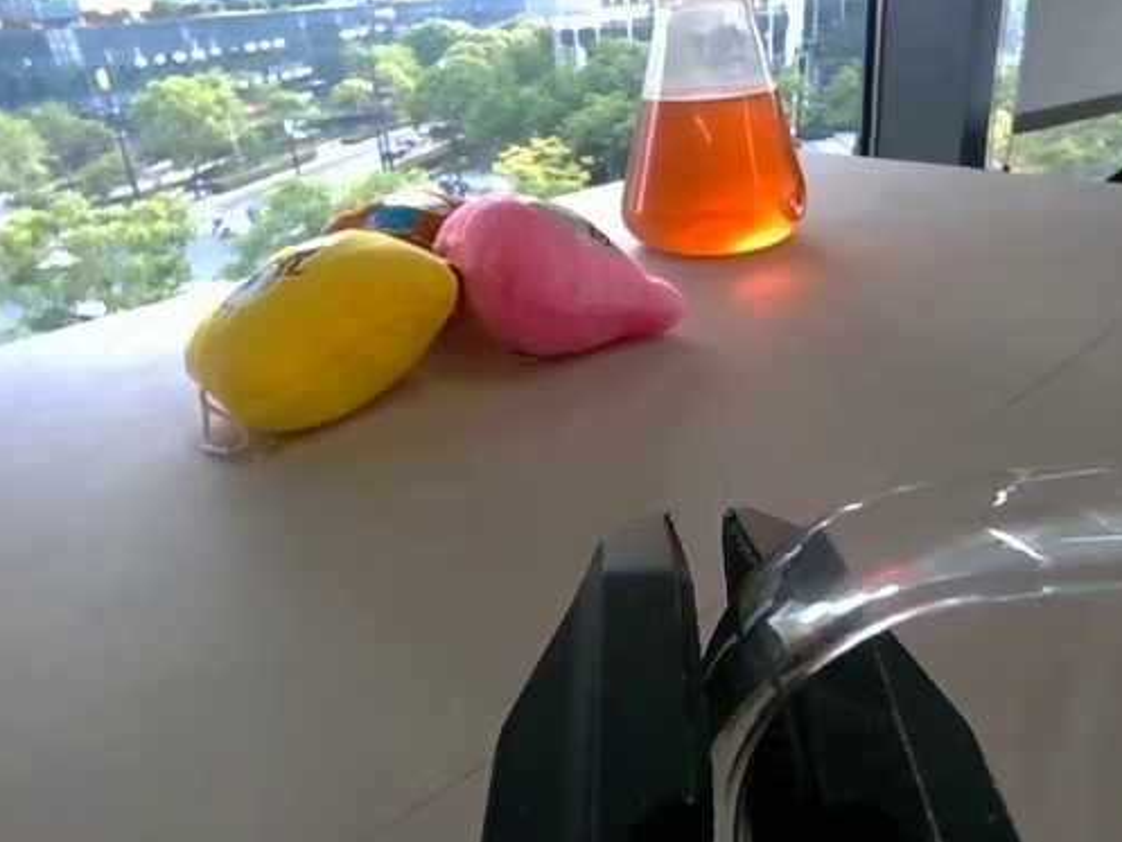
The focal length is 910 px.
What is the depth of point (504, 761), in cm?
6.6
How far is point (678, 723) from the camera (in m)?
0.07
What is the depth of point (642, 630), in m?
0.07
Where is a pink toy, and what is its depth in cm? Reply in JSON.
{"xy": [551, 287], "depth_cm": 34.2}
